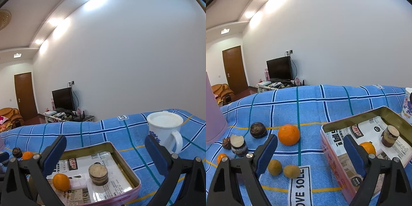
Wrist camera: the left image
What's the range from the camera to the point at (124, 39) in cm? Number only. 103.0
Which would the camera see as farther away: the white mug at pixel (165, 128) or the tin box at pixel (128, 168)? white mug
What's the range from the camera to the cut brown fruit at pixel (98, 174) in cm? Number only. 14.0
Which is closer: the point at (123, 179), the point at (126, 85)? point at (123, 179)
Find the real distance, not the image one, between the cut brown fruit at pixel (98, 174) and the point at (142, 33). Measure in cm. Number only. 129.1
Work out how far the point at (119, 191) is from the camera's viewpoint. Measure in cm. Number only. 12.1
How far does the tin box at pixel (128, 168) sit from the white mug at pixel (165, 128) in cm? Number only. 10.9
